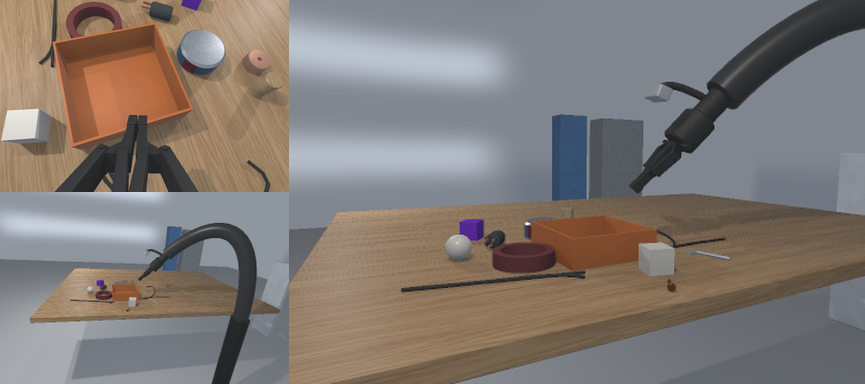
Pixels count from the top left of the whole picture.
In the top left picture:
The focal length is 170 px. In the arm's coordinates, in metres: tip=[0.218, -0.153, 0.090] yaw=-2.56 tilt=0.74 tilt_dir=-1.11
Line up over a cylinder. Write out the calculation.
Cylinder: at (266, 84)
Spot straight below the gripper: (134, 138)
Gap right in the picture ≈ 0.216 m
Gap up in the picture ≈ 0.090 m
Picture right, in the arm's axes = (cos(yaw), sin(yaw)) = (cos(-2.56), sin(-2.56)) = (-0.836, -0.549)
Picture up, in the arm's axes = (-sin(yaw), cos(yaw)) = (0.549, -0.836)
Move = gap right × picture right + gap up × picture up = 0.216 × (-0.836, -0.549) + 0.090 × (0.549, -0.836) = (-0.131, -0.194) m
New position = tip + move = (0.218, -0.153) + (-0.131, -0.194) = (0.087, -0.347) m
Distance to move = √((-0.131)² + (-0.194)²) = 0.234 m
Already lined up (within 0.02 m)? 0.234 ≥ 0.02, so no
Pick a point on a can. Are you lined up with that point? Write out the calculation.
Can: at (200, 52)
Spot straight below the gripper: (134, 138)
Gap right in the picture ≈ 0.111 m
Gap up in the picture ≈ 0.150 m
Picture right, in the arm's axes = (cos(yaw), sin(yaw)) = (cos(-2.56), sin(-2.56)) = (-0.836, -0.549)
Picture up, in the arm's axes = (-sin(yaw), cos(yaw)) = (0.549, -0.836)
Move = gap right × picture right + gap up × picture up = 0.111 × (-0.836, -0.549) + 0.150 × (0.549, -0.836) = (-0.010, -0.186) m
New position = tip + move = (0.218, -0.153) + (-0.010, -0.186) = (0.208, -0.339) m
Distance to move = √((-0.010)² + (-0.186)²) = 0.186 m
Lined up (within 0.02 m)? 0.186 ≥ 0.02, so no
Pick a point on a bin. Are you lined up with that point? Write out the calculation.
Bin: at (117, 83)
Spot straight below the gripper: (134, 138)
Gap right in the picture ≈ -0.034 m
Gap up in the picture ≈ 0.094 m
Picture right, in the arm's axes = (cos(yaw), sin(yaw)) = (cos(-2.56), sin(-2.56)) = (-0.836, -0.549)
Picture up, in the arm's axes = (-sin(yaw), cos(yaw)) = (0.549, -0.836)
Move = gap right × picture right + gap up × picture up = -0.034 × (-0.836, -0.549) + 0.094 × (0.549, -0.836) = (0.080, -0.060) m
New position = tip + move = (0.218, -0.153) + (0.080, -0.060) = (0.298, -0.213) m
Distance to move = √(0.080² + (-0.060)²) = 0.100 m
Lined up (within 0.02 m)? 0.100 ≥ 0.02, so no
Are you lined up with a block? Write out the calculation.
Block: at (26, 126)
Spot straight below the gripper: (134, 138)
Gap right in the picture ≈ -0.144 m
Gap up in the picture ≈ 0.006 m
Picture right, in the arm's axes = (cos(yaw), sin(yaw)) = (cos(-2.56), sin(-2.56)) = (-0.836, -0.549)
Picture up, in the arm's axes = (-sin(yaw), cos(yaw)) = (0.549, -0.836)
Move = gap right × picture right + gap up × picture up = -0.144 × (-0.836, -0.549) + 0.006 × (0.549, -0.836) = (0.124, 0.074) m
New position = tip + move = (0.218, -0.153) + (0.124, 0.074) = (0.342, -0.079) m
Distance to move = √(0.124² + 0.074²) = 0.144 m
Lined up (within 0.02 m)? 0.144 ≥ 0.02, so no
